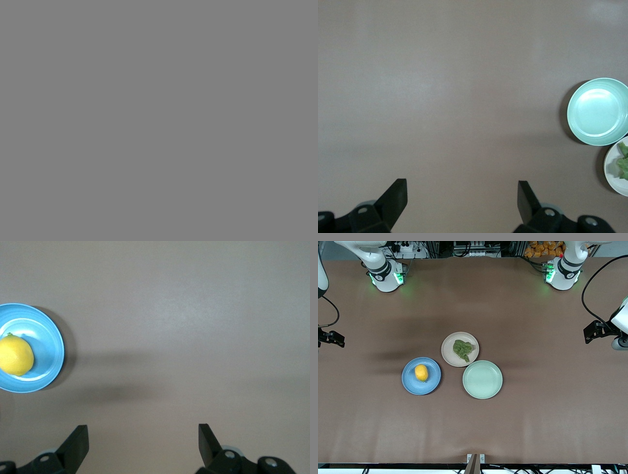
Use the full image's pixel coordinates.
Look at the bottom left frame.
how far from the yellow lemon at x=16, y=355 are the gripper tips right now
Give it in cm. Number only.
35.3
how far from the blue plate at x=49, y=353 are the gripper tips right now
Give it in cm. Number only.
36.0
